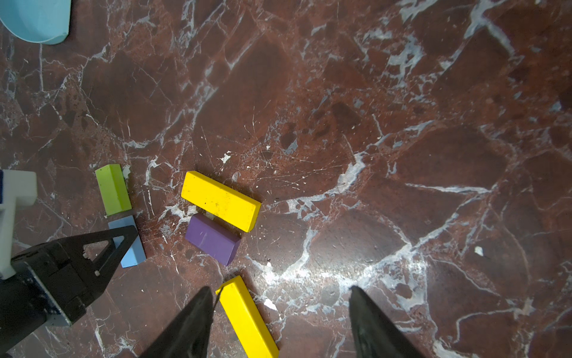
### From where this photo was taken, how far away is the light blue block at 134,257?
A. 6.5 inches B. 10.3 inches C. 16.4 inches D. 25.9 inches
B. 10.3 inches

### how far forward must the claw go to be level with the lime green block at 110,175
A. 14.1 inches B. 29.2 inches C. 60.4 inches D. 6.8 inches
D. 6.8 inches

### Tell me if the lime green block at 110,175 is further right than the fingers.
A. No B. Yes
A. No

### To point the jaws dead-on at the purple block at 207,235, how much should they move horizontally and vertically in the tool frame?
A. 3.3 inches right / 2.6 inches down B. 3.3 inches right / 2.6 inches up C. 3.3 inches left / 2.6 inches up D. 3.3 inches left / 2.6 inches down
D. 3.3 inches left / 2.6 inches down

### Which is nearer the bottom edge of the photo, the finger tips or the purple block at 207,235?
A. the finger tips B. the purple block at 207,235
A. the finger tips

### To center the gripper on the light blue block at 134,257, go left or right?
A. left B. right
A. left

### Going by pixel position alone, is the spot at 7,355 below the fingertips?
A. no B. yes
B. yes

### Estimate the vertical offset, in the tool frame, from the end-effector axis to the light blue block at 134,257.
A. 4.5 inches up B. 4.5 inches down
B. 4.5 inches down

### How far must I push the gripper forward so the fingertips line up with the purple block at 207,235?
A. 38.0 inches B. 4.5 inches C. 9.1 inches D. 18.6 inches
B. 4.5 inches

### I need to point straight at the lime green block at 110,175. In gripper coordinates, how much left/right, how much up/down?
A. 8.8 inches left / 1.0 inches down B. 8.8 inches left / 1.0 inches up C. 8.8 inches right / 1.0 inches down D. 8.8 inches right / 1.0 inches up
A. 8.8 inches left / 1.0 inches down

